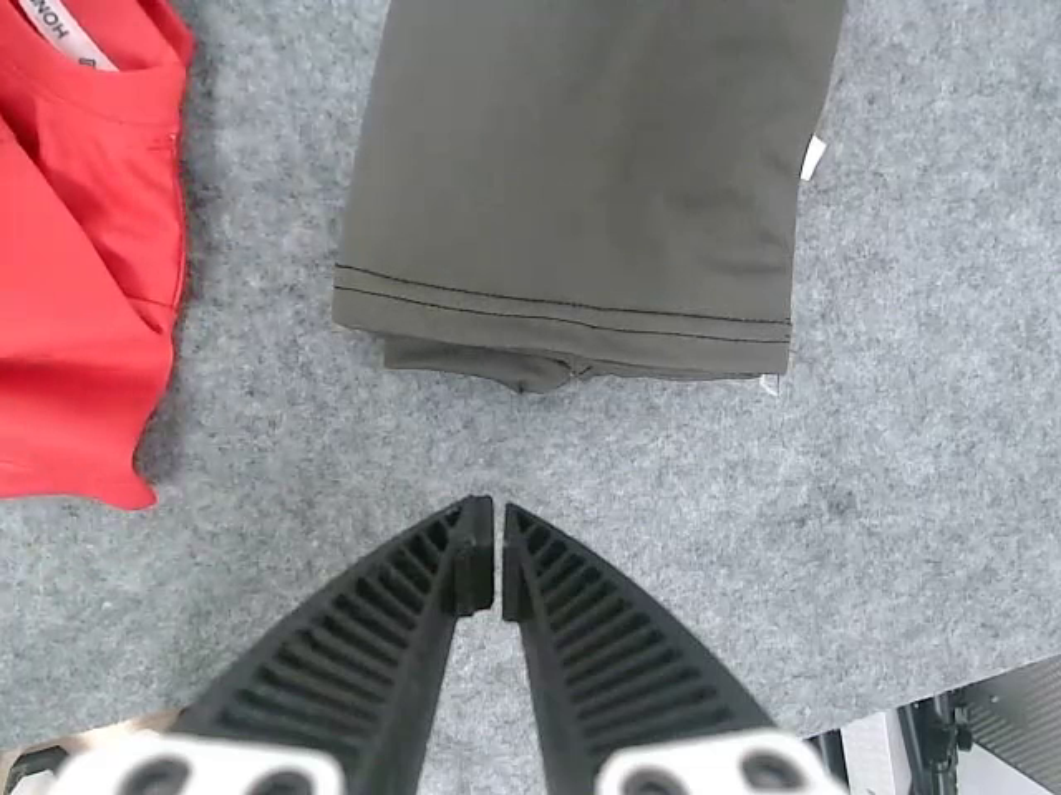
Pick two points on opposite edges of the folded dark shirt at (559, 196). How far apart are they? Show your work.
Physical size ≈ 14.8 cm
Endpoints: (350, 196), (796, 196)
Apparent size = 796 - 350 = 446 px
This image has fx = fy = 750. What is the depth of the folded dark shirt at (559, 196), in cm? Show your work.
Distance = focal length * physical size / apparent size = 750 * 14.8 / 446 = 24.9 cm
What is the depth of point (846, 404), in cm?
31.2
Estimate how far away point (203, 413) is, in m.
0.26
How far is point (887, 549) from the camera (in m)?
0.33
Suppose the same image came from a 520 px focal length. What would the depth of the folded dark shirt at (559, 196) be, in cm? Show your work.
Distance = focal length * physical size / apparent size = 520 * 14.8 / 446 = 17.3 cm
